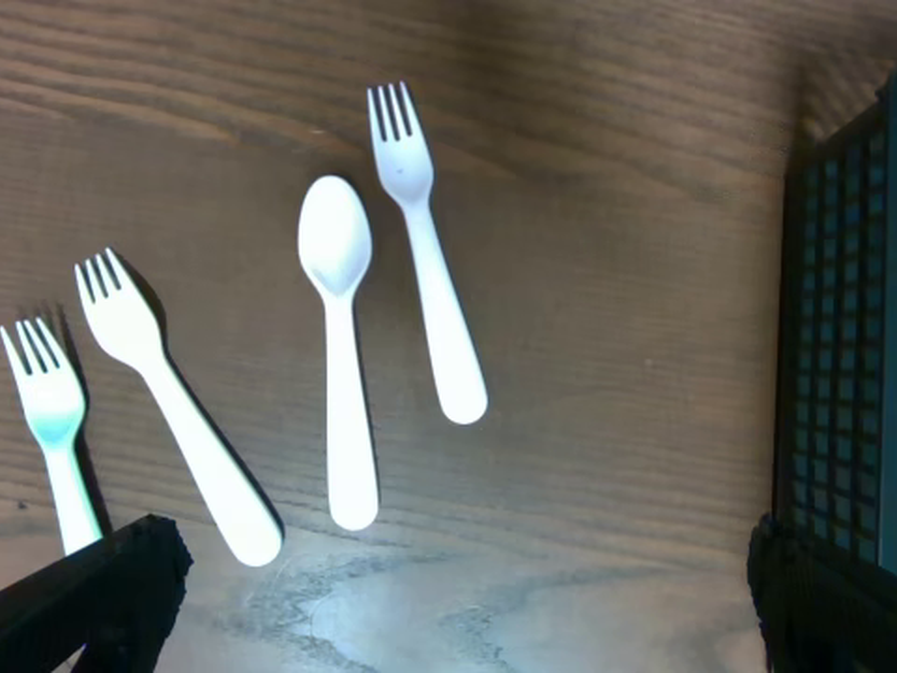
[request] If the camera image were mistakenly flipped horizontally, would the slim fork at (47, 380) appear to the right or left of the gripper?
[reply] right
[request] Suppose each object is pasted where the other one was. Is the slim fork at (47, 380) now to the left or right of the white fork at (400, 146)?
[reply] right
